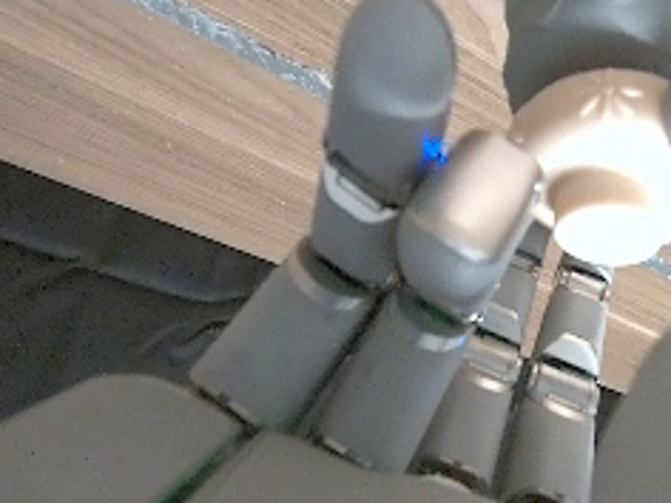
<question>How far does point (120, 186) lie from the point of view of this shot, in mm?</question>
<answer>Close to 510 mm.</answer>
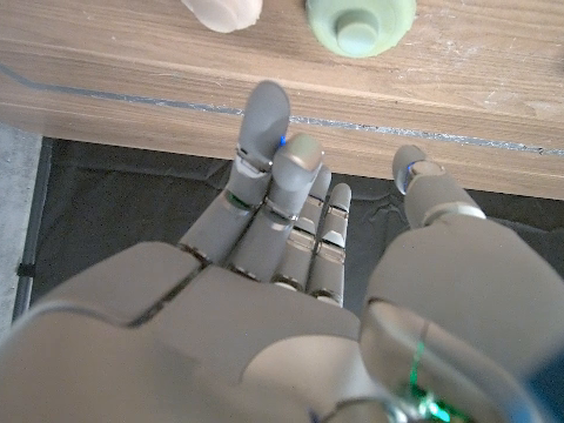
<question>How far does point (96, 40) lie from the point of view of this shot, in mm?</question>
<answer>Close to 248 mm.</answer>
